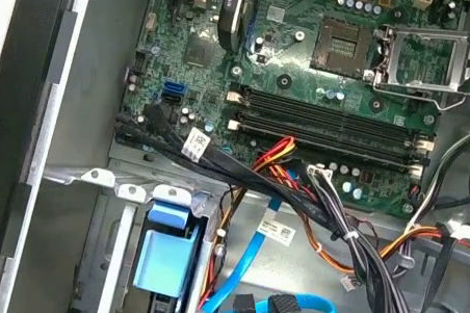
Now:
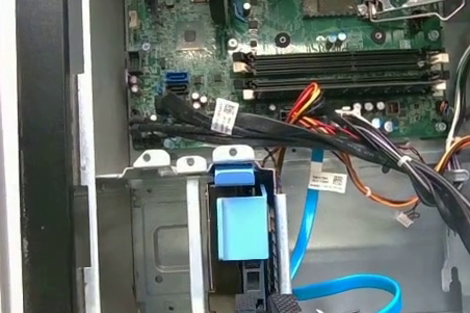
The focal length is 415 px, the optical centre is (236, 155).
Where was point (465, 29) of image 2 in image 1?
[462, 122]
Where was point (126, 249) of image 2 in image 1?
[79, 231]
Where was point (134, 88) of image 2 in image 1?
[131, 87]
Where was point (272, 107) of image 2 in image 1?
[253, 143]
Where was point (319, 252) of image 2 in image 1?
[259, 288]
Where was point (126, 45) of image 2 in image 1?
[138, 42]
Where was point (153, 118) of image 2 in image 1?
[140, 119]
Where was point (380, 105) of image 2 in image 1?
[355, 171]
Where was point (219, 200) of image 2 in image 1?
[149, 232]
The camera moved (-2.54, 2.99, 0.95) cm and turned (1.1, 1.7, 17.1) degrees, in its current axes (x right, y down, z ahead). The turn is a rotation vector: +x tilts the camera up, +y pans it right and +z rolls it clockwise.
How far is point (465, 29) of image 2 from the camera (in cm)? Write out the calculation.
Match in image 1: (462, 122)
Lens distortion: small
Without the rotation = (462, 122) rotated by (-1.1, -1.7, -17.1) degrees = (428, 68)
Disparity in y = 68 - 29 = 39 px
Pixels from centre = 68 - 155 = -87 px
Depth = (focal length · move down - pixels from centre · move ahead) / disparity = (415 · 2.99 - (-87) · 0.95) / 39 = (1240.85 - (-82.65)) / 39 = 1323.5 / 39 = 33.9 cm
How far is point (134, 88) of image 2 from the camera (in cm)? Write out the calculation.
Match in image 1: (131, 87)
Lens distortion: small
Without the rotation = (131, 87) rotated by (-1.1, -1.7, -17.1) degrees = (104, 130)
Disparity in y = 130 - 88 = 42 px
Pixels from centre = 130 - 155 = -25 px
Depth = (focal length · move down - pixels from centre · move ahead) / disparity = (415 · 2.99 - (-25) · 0.95) / 42 = (1240.85 - (-23.75)) / 42 = 1264.6 / 42 = 30.1 cm
